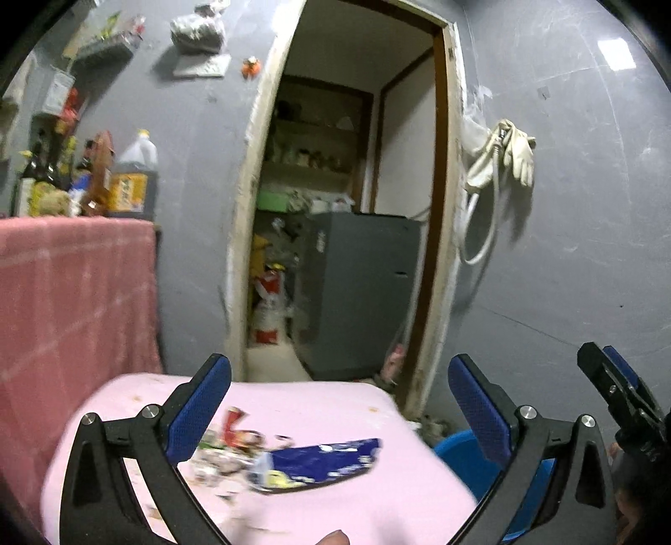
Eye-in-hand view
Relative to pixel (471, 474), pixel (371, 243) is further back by 0.787 m.
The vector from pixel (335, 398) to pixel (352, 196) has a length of 1.849 m.
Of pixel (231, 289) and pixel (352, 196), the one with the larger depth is pixel (352, 196).
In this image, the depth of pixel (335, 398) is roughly 0.367 m.
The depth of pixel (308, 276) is 1.351 m.
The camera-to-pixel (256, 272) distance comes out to 1.584 m.
